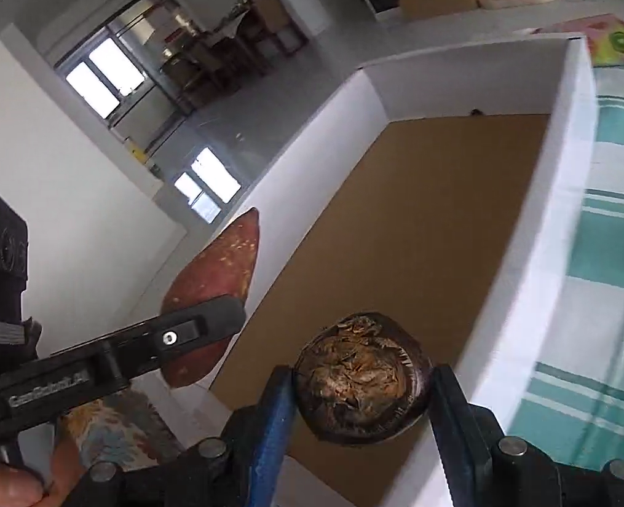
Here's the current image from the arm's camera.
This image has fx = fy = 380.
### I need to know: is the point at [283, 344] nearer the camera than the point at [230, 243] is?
no

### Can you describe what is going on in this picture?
A black gripper holds a round, dark brown vegetable that looks like a taro above a shallow open box, and another gripper at the left is by a reddish sweet potato. The box rests by a striped cloth, and a room with a shiny floor, furniture and a window is in the background.

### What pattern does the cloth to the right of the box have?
It has teal green and white stripes.

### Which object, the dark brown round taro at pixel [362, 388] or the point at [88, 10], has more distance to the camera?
point at [88, 10]

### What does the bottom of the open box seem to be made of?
It seems to be made of plain brown cardboard.

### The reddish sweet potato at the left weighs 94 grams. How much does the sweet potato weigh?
The sweet potato weighs 94 grams.

